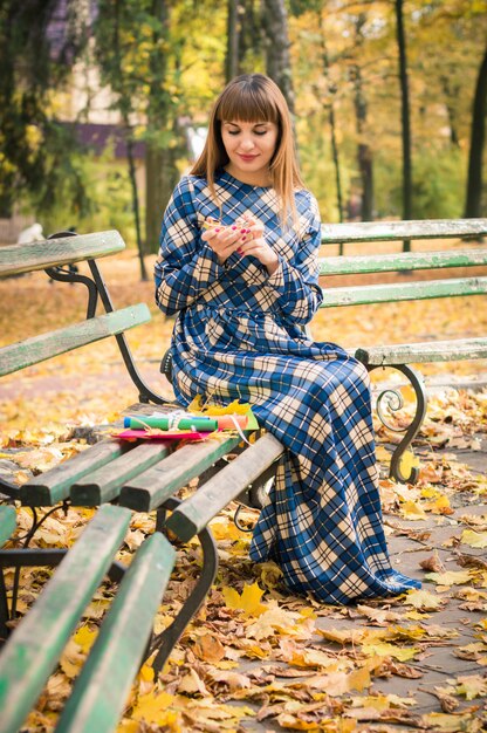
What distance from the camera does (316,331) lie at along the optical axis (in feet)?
42.6

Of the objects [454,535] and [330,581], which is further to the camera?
[454,535]

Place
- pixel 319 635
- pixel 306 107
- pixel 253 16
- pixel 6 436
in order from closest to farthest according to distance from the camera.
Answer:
pixel 319 635, pixel 6 436, pixel 253 16, pixel 306 107

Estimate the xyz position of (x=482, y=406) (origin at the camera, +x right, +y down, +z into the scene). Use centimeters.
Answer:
(146, 25, 627)

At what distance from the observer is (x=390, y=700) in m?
2.59

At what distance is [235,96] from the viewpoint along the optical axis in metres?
3.57

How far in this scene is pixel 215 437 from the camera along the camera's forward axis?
3.03 metres

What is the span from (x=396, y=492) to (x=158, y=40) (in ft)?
45.0

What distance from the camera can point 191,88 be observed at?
17.2 meters

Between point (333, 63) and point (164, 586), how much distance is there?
22.5 meters

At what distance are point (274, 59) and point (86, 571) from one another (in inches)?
481

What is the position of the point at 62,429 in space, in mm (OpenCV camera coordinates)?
(-993, 344, 5648)

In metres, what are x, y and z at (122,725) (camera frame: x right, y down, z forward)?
(-0.27, 0.79, 2.28)

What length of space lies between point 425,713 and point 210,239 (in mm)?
1628

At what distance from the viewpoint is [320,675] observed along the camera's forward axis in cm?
273

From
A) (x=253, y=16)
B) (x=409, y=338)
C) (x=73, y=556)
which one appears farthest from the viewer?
(x=253, y=16)

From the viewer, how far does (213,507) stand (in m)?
2.40

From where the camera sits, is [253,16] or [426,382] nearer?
[426,382]

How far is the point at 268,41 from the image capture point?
520 inches

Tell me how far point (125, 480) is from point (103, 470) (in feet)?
0.22

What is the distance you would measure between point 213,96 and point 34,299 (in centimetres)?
499

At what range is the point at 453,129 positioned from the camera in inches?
1266

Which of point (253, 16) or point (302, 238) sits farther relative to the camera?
point (253, 16)
